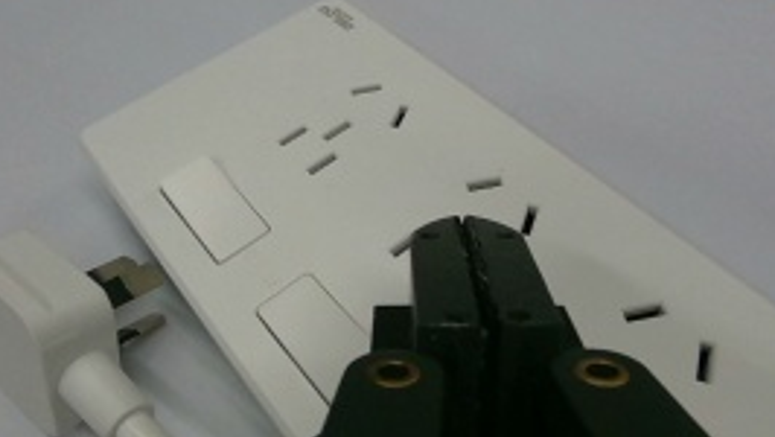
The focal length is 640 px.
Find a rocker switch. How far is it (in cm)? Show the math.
Position in the image: (313, 319)
Endpoints: (289, 358), (342, 308)
Apparent size = √((342 - 289)² + (358 - 308)²) = 73 px
Real size ≈ 1.4 cm
Distance = focal length · real size / apparent size = 640 · 1.4 / 73 = 12.3 cm
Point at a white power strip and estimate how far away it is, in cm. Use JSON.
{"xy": [403, 193], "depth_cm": 14.3}
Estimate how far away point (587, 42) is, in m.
0.206
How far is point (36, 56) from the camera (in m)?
0.227
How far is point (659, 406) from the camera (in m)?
0.064
